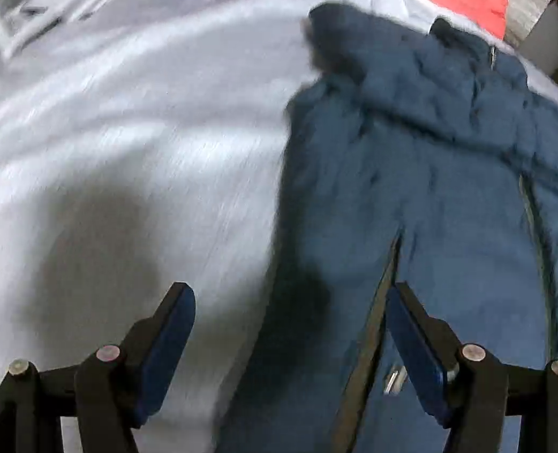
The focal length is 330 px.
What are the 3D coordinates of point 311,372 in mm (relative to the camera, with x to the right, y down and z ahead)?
(15, 71, 149)

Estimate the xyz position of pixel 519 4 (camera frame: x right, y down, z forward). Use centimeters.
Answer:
(78.5, -70.8, 67.0)

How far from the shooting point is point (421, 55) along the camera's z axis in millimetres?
271

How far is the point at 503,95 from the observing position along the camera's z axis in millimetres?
257

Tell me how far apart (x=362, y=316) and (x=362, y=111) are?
17.3cm

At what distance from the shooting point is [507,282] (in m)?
0.20

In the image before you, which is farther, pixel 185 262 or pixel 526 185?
pixel 526 185

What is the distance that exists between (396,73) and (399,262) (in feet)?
0.56

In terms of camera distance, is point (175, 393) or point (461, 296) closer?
point (175, 393)

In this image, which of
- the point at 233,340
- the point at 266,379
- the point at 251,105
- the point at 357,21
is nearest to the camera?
the point at 266,379

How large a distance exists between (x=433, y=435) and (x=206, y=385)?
0.13 m

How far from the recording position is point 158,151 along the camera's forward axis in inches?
8.15

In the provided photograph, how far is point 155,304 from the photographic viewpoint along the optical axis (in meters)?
0.17

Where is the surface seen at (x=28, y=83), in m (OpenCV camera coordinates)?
(-0.233, -0.126, 0.217)

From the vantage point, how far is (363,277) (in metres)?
0.17

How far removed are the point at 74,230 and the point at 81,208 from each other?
1.5 cm

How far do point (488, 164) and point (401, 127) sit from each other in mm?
102

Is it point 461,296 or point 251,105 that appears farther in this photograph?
point 251,105

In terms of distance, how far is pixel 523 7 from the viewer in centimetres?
66.9

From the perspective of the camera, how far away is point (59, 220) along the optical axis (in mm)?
175

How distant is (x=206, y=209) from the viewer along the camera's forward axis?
0.647ft

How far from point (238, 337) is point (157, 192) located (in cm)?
9.9

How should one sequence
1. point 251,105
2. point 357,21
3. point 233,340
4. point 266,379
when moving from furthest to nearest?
1. point 357,21
2. point 251,105
3. point 233,340
4. point 266,379
